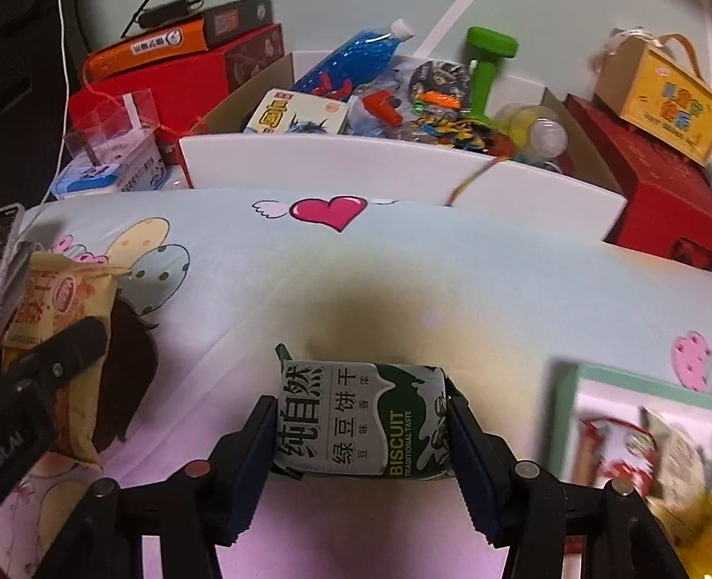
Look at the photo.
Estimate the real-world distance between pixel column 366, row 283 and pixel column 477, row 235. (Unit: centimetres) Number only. 10
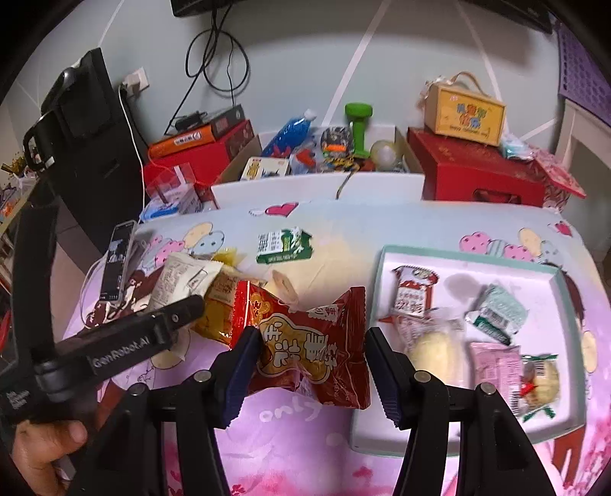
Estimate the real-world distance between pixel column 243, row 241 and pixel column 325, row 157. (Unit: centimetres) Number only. 33
